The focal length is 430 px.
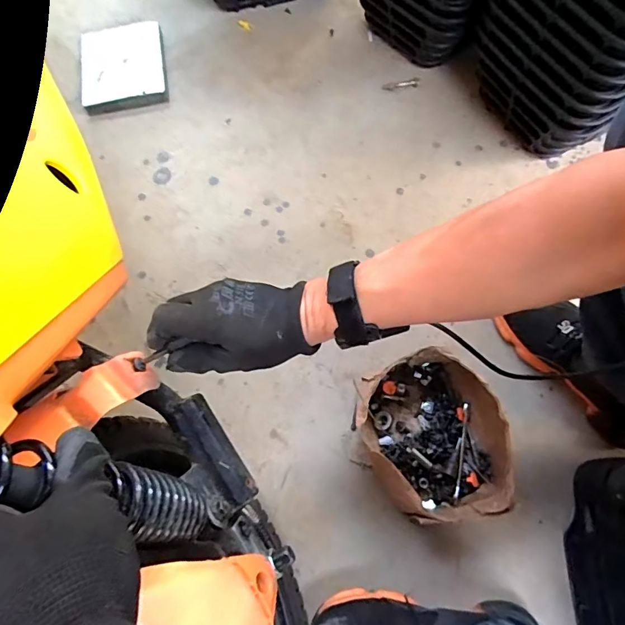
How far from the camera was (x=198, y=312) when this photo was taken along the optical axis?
33.5 centimetres

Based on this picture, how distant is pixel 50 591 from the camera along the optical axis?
0.547 ft

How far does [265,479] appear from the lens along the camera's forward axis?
607 mm

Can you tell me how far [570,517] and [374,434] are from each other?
275 mm

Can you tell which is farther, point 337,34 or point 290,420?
point 337,34

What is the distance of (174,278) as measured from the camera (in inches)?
27.96

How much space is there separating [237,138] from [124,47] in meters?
0.307

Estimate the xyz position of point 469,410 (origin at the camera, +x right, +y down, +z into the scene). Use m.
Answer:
(0.216, 0.134, 0.597)

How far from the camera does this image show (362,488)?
0.599 m

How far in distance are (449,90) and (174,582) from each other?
2.867 ft

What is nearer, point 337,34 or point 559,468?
point 559,468

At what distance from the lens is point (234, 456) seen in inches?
14.96

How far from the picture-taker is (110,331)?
68.4 cm

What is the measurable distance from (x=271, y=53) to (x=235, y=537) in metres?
0.856

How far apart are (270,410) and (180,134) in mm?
536

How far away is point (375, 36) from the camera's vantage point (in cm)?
85.9

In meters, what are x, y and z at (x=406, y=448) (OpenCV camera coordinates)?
(0.128, 0.185, 0.590)

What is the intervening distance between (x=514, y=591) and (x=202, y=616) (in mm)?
454

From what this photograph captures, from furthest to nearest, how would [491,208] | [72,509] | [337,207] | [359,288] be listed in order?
[337,207] > [359,288] > [491,208] > [72,509]

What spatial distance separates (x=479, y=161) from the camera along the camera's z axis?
761 mm

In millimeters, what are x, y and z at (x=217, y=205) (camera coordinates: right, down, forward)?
(-166, -187, 757)

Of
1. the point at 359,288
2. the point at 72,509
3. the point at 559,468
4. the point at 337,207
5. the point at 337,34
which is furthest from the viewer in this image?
the point at 337,34

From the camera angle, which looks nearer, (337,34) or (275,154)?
(275,154)
